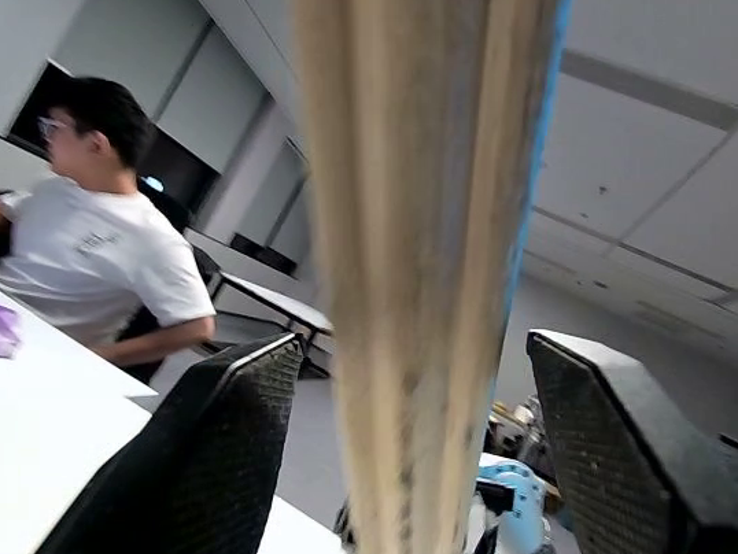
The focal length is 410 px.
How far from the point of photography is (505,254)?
75 mm

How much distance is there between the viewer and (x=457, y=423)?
3.84 inches

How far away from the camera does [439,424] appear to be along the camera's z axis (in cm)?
9.7

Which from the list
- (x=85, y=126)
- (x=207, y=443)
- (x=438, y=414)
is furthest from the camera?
(x=85, y=126)

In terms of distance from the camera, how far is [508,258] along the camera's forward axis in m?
0.076

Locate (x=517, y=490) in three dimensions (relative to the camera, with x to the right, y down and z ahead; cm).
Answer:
(11.1, 15.9, 29.0)

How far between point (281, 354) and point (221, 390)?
0.073ft

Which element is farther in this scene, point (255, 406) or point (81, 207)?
point (81, 207)

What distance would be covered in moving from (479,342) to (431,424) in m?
0.028

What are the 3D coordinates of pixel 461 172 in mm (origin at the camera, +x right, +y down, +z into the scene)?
(15, -17, 69)

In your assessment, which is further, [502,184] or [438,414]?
[438,414]

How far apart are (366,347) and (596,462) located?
4.6cm

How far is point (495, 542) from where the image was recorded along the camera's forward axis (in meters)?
0.257

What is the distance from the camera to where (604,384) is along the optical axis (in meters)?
0.061

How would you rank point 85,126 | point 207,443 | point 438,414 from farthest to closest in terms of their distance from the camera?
1. point 85,126
2. point 438,414
3. point 207,443

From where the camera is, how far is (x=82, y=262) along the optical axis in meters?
1.074

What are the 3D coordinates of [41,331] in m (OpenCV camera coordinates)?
(-0.635, 0.109, 0.864)

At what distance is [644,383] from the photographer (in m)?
0.060

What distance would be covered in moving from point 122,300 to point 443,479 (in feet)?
3.949

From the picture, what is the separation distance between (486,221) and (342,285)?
0.029m

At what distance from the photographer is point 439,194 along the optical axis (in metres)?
0.069

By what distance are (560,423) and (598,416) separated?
0.015 m

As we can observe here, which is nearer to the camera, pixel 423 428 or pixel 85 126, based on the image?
pixel 423 428
